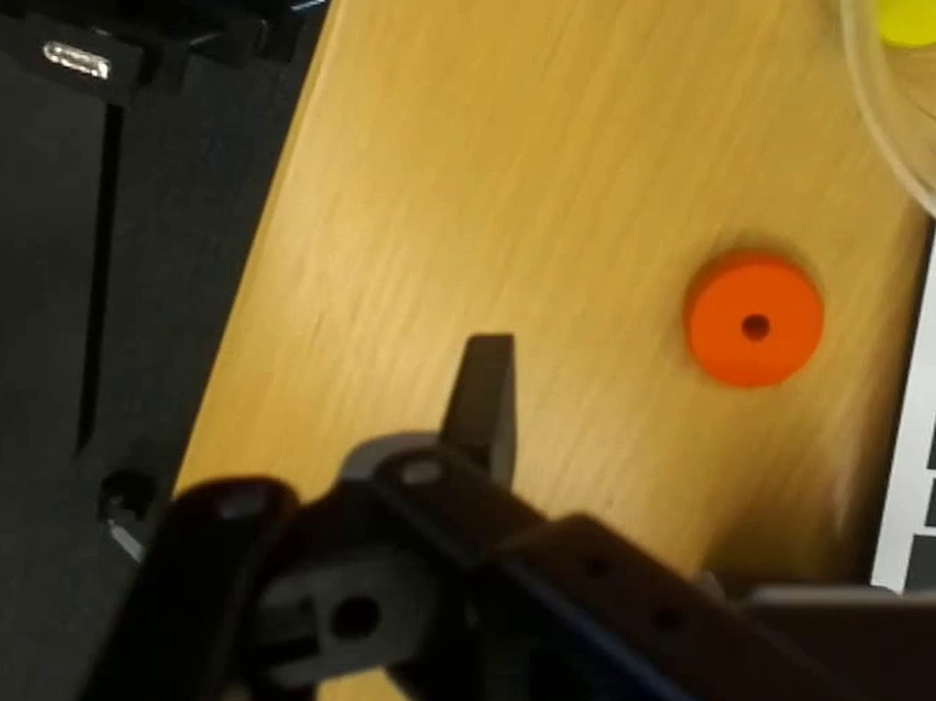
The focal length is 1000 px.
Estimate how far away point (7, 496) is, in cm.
141.9
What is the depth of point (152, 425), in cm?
136.9
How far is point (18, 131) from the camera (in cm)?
34.2
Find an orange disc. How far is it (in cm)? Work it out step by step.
Location: (754, 310)
Edges: (685, 319), (823, 319)
Span in pixels = 823 − 685 = 138 px
True span ≈ 3.7 cm
Depth = focal length × true span ÷ span in pixels = 1000 × 3.7 ÷ 138 = 26.8 cm
